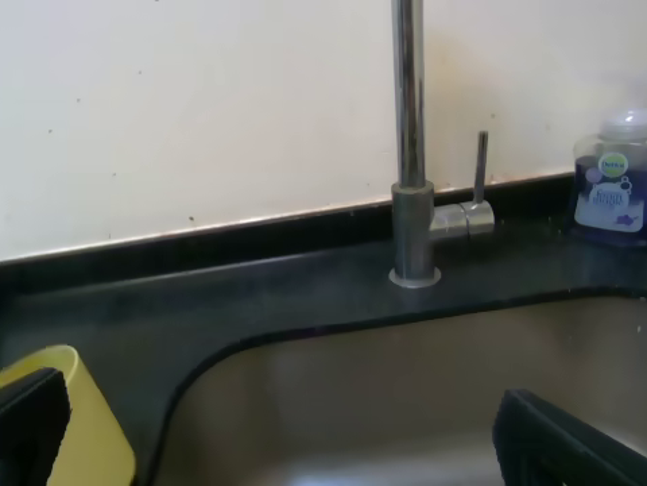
**Question:** Estimate depth: the spot at x=53, y=419. (in millimeters) Format: JSON
**Answer:** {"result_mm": 87}

**Question:** Give the depth of the spot at x=161, y=316 relative to the camera. (in millimeters) Format: JSON
**Answer:** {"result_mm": 430}

**Question:** In terms of distance to the camera, which is greater: the spot at x=355, y=149 or the spot at x=584, y=328? Format: JSON
**Answer:** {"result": "spot at x=355, y=149"}

